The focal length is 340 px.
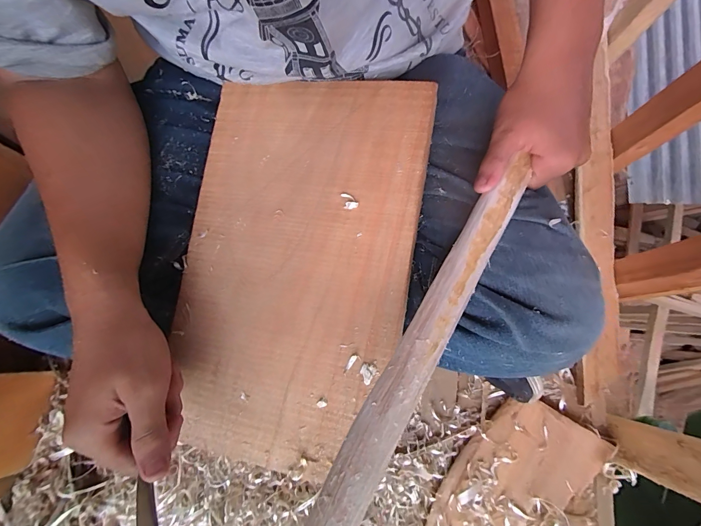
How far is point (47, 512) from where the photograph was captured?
38.2cm

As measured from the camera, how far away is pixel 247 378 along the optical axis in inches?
10.86

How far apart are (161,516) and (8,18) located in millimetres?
473

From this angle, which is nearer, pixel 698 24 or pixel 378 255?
pixel 378 255

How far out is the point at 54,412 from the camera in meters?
0.40

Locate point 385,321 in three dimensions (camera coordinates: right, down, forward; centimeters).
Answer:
(2.7, 4.4, 25.7)

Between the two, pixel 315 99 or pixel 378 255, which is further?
pixel 315 99

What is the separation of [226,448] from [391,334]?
164 mm

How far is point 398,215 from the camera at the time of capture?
265 millimetres

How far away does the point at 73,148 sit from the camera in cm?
26.6

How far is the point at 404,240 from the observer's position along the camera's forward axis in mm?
262

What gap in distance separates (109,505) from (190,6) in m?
0.49

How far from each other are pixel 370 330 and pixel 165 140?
0.877 ft

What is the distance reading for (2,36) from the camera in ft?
0.75

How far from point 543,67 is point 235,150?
0.859 ft

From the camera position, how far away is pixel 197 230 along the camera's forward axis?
308 mm

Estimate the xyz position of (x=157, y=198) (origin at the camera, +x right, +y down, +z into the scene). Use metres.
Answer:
(-0.177, -0.060, 0.308)

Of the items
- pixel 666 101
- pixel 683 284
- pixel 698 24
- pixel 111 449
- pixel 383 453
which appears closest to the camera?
pixel 383 453

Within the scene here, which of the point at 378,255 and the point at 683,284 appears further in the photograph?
the point at 683,284

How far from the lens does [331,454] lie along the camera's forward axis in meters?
0.25

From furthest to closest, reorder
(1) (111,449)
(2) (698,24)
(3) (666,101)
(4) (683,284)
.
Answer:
(2) (698,24)
(3) (666,101)
(4) (683,284)
(1) (111,449)

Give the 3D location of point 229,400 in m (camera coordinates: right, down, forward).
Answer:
(-0.099, 0.112, 0.276)

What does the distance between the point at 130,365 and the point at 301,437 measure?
0.13m
